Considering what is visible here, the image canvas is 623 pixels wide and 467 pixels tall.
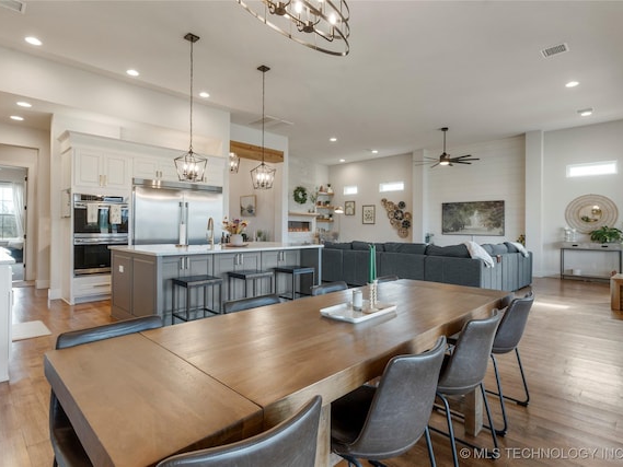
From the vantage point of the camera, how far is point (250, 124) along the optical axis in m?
7.46

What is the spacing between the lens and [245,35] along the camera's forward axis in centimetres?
400

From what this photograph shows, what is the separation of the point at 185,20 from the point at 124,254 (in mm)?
2721

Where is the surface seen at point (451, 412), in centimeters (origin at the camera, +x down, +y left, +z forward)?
(117, -91, 227)

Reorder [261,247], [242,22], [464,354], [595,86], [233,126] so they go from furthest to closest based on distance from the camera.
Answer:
1. [233,126]
2. [595,86]
3. [261,247]
4. [242,22]
5. [464,354]

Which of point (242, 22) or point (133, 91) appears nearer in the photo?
point (242, 22)

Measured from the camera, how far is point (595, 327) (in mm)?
4106

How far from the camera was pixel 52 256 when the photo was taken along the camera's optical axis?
555 centimetres

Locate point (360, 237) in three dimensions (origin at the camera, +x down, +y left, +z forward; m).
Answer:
(0.15, -1.65, 11.63)

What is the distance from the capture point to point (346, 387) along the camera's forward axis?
3.80ft

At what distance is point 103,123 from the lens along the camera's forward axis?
5812 millimetres

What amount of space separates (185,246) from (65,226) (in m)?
2.46

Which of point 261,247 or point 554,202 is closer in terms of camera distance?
point 261,247

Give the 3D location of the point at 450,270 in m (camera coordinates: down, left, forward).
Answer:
(0.58, -2.17, 5.43)

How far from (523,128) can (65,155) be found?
898cm

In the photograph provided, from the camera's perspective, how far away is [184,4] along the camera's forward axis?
343cm

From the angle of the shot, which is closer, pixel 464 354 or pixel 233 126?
pixel 464 354

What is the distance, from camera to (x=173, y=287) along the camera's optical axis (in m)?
3.84

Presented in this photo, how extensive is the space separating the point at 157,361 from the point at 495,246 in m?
5.94

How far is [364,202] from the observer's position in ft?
37.7

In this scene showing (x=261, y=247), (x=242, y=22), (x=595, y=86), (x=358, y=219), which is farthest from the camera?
(x=358, y=219)

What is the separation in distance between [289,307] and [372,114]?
5691mm

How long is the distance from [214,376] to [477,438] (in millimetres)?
1715
